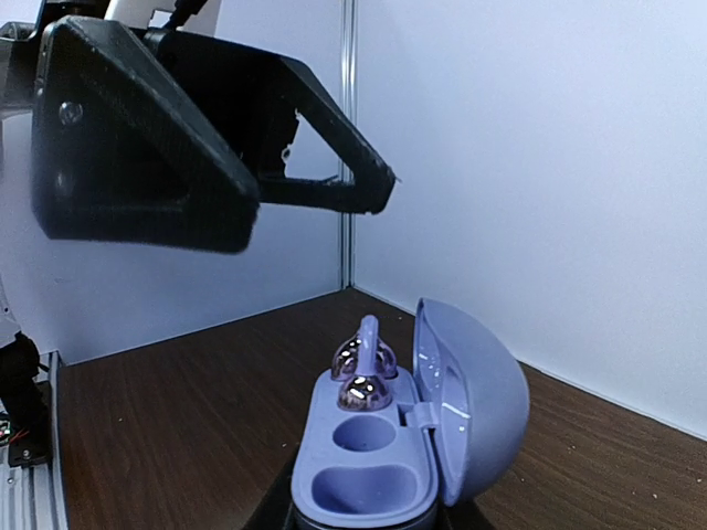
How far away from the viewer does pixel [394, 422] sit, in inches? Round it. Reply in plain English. Along the camera's viewing axis, pixel [394, 422] is 3 inches out.
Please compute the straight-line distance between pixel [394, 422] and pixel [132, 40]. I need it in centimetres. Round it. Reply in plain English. Straight-line distance, pixel [394, 422] to pixel [132, 40]: 11 centimetres.
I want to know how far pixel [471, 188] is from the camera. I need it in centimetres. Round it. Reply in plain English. Pixel [471, 188] has a depth from the camera of 66 centimetres.
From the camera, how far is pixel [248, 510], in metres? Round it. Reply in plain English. From the viewpoint of this photo, pixel [248, 510] is 0.32 metres away.
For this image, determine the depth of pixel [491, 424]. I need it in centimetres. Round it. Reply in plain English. The range from the camera to pixel [491, 424] is 6 centimetres.
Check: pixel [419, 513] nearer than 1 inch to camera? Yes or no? no
